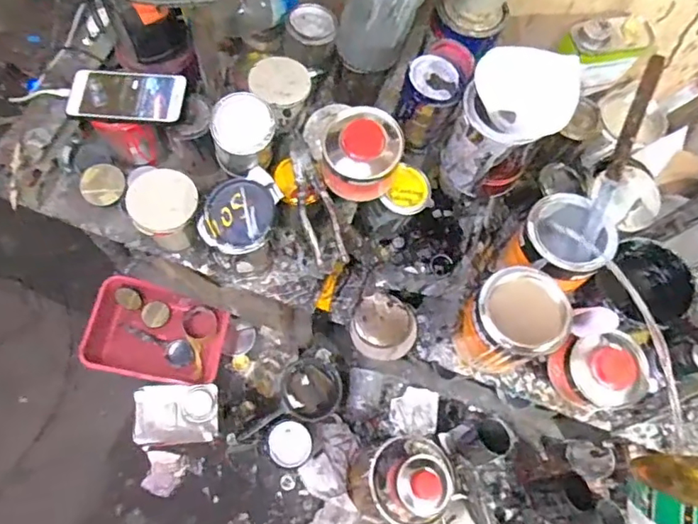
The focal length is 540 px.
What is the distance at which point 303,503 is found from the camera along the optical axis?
3.955 ft

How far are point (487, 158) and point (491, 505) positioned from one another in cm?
89.2

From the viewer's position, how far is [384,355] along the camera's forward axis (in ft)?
2.439

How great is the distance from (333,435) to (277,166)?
0.765 m

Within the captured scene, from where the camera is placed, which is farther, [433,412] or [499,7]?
[433,412]

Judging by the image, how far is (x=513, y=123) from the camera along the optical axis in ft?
2.222

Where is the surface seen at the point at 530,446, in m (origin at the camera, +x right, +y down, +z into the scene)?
(0.423, 0.434, 1.302)

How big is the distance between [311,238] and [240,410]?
736mm

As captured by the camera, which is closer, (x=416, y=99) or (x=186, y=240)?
(x=416, y=99)

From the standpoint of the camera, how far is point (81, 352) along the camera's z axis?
3.928 ft

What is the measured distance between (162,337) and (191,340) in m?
0.090

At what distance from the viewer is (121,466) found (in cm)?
119.1

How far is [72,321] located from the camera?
53.74 inches

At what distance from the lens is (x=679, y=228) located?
714mm

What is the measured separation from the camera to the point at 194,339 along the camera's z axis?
128.3cm

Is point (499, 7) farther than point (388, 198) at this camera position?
Yes

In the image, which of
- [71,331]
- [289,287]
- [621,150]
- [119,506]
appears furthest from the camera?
[71,331]

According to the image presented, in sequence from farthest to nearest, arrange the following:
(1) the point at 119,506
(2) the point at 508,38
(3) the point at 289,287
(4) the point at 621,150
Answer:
(1) the point at 119,506 > (2) the point at 508,38 > (3) the point at 289,287 > (4) the point at 621,150

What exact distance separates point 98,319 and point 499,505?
1.029 m

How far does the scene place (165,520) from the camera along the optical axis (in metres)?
1.182

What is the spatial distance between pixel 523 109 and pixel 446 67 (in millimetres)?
106

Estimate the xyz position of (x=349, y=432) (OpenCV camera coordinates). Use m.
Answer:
(-0.001, 0.399, 1.265)

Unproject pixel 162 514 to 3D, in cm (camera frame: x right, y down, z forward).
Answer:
(-42.3, 57.1, 118.2)
